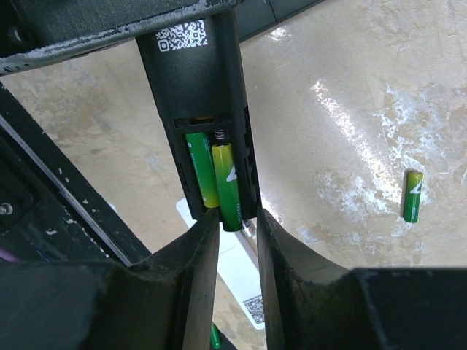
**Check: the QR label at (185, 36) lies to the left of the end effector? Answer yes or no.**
yes

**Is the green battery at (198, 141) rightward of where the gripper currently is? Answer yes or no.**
no

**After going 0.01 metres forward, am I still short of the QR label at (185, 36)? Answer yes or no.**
yes

